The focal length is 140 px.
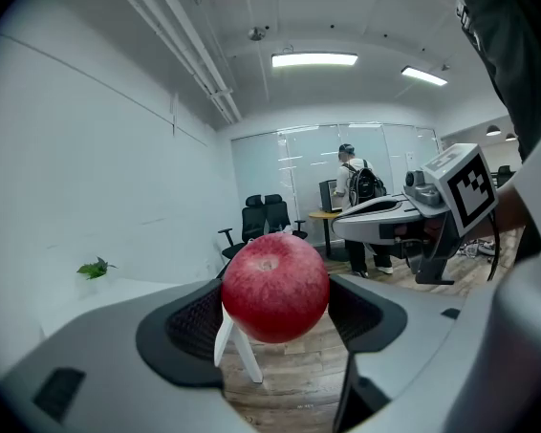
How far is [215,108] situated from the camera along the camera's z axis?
2.568 metres

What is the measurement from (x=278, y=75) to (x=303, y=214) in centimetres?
304.1

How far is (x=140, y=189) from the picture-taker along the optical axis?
3.129ft

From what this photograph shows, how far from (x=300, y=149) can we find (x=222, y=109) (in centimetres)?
165.0

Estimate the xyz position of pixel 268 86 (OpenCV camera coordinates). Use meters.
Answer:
(-0.060, -2.770, 2.408)

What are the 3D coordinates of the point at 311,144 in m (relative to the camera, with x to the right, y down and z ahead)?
(0.819, -1.445, 2.644)

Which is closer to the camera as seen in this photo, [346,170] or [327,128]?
[346,170]

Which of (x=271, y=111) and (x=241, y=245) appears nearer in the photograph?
(x=241, y=245)

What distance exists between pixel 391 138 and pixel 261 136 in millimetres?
2962

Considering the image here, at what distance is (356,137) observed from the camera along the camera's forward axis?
8.236 ft

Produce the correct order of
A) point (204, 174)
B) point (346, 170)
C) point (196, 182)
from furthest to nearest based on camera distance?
point (204, 174) → point (196, 182) → point (346, 170)

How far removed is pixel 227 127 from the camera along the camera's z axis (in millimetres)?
2650

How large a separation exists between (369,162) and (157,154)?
3570 mm

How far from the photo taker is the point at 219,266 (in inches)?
88.36

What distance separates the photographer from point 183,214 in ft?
5.067

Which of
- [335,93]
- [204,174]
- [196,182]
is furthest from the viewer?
[335,93]

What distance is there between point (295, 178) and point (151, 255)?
2.588m

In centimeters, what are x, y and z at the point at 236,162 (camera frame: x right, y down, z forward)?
(-70.1, -110.0, 280.3)

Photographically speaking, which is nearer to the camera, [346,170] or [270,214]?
[346,170]

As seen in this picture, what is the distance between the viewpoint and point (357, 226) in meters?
0.141

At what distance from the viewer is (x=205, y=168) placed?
2.142m

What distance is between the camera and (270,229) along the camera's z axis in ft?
8.018

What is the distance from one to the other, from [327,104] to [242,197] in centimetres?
268.9
